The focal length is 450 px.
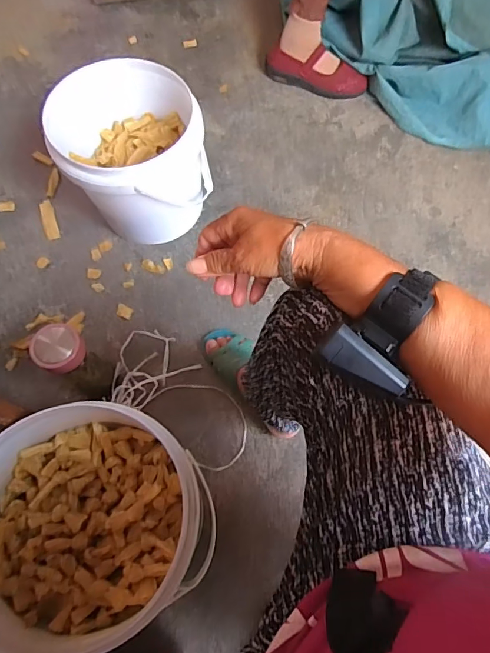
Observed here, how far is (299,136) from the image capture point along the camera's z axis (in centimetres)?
102.4

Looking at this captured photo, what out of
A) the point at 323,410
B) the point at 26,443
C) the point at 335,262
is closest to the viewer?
the point at 335,262

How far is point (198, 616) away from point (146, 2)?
1.40 meters

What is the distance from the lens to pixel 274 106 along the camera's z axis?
106.6 cm

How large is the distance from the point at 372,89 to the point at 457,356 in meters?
0.96

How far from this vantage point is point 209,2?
1201mm

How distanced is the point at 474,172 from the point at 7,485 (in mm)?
1044

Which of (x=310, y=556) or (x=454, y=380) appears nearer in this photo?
(x=454, y=380)

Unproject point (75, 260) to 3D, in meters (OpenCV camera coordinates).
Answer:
(-0.326, -0.125, 0.912)

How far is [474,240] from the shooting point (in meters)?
0.90

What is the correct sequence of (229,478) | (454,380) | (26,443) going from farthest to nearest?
(229,478), (26,443), (454,380)

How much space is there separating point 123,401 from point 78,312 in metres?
0.20

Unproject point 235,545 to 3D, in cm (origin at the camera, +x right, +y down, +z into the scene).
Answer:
(-1.3, 35.0, 70.1)

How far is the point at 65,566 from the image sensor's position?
52.4 cm

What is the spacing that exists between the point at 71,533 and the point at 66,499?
1.64 inches

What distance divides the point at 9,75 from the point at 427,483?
1243 mm

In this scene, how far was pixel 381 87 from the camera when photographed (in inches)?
40.01

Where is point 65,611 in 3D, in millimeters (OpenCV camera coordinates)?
(-198, 321, 507)

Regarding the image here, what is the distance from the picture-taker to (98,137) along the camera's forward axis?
905mm

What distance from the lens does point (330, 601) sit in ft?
1.00

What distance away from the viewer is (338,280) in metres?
0.33

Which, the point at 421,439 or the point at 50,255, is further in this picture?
the point at 50,255

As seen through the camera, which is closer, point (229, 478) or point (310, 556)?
point (310, 556)
